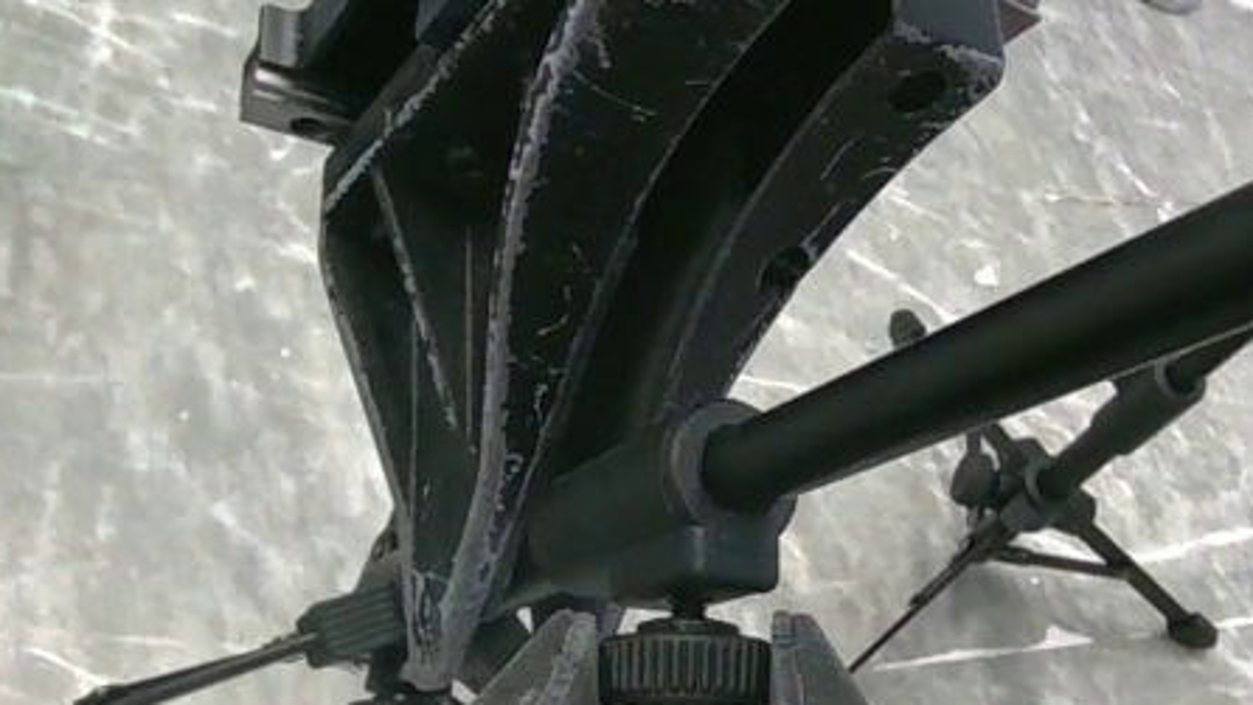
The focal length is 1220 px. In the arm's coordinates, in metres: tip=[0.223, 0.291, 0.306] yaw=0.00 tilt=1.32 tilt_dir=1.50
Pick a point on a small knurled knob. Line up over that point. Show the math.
Small knurled knob: at (686, 664)
Going straight down, the gripper lands at: (683, 641)
Error right in the picture ≈ -0.001 m
Error up in the picture ≈ -0.006 m
Picture right, in the arm's axes = (cos(yaw), sin(yaw)) = (cos(0.00), sin(0.00)) = (1.000, 0.000)
Picture up, in the arm's axes = (-sin(yaw), cos(yaw)) = (0.000, 1.000)
Move = error right × picture right + error up × picture up = -0.001 × (1.000, 0.000) + (-0.006) × (0.000, 1.000) = (-0.001, -0.006) m
New position = tip + move = (0.223, 0.291) + (-0.001, -0.006) = (0.222, 0.285) m
Distance to move = √((-0.001)² + (-0.006)²) = 0.006 m
Already lined up (within 0.02 m)? 0.006 < 0.02, so yes
